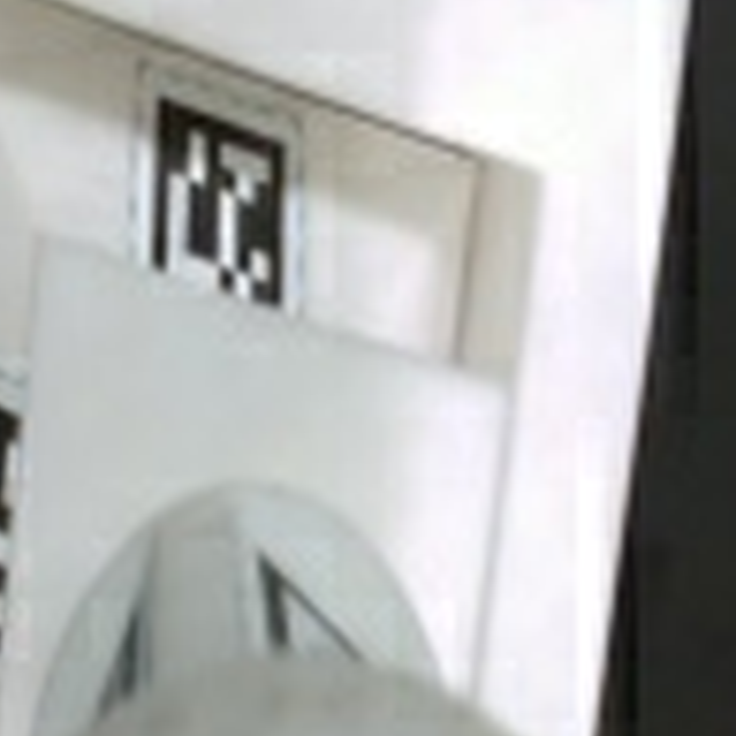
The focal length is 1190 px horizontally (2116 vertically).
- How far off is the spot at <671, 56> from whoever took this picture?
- 181 millimeters.
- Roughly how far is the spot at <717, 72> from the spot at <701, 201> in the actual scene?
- 13 millimeters.
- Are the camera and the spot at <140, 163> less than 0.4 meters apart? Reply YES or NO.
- YES.
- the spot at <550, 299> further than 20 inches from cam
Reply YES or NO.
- NO.
